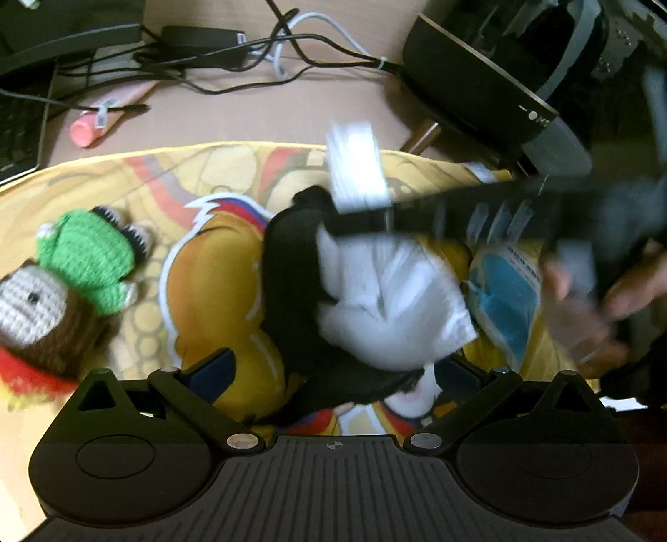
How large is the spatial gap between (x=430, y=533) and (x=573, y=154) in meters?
0.483

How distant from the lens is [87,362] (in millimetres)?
129

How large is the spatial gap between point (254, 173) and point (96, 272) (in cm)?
14.4

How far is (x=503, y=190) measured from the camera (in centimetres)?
8.7

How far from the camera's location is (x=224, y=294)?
180 millimetres

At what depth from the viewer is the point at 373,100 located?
367 millimetres

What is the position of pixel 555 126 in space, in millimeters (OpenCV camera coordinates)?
(323, -220, 335)

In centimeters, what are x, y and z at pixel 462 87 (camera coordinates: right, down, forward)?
(12.4, -18.5, 24.8)

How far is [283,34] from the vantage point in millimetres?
249

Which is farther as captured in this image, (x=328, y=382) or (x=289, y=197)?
(x=289, y=197)

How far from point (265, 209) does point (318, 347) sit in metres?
0.112

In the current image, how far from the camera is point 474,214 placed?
0.314 ft

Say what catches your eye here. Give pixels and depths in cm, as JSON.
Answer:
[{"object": "pink tube-shaped marker", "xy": [100, 121], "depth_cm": 17.9}, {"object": "beige table", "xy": [259, 121], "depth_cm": 27.1}, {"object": "black container", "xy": [292, 271], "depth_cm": 16.7}, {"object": "big black rounded appliance", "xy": [480, 79], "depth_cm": 22.9}]

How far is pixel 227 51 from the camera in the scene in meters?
0.247

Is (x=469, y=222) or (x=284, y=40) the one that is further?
(x=284, y=40)

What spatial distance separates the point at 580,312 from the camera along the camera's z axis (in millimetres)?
113

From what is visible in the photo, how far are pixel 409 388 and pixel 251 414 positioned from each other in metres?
0.102

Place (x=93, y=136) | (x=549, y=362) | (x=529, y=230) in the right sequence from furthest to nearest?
1. (x=549, y=362)
2. (x=93, y=136)
3. (x=529, y=230)
